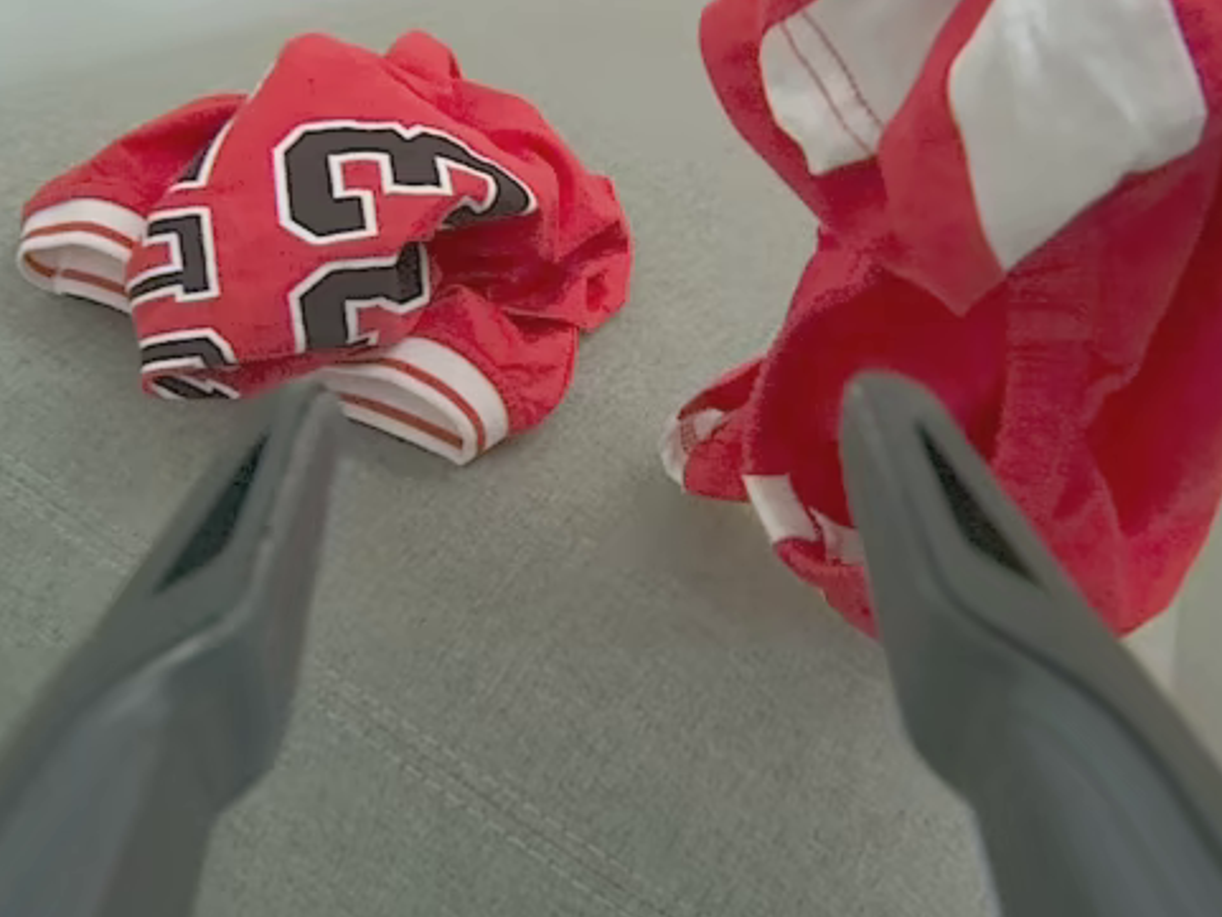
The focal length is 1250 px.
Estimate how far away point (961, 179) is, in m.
0.211
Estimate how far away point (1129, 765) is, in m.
0.067
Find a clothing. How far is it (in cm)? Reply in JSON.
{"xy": [349, 227], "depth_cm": 34.2}
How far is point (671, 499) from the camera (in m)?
0.394
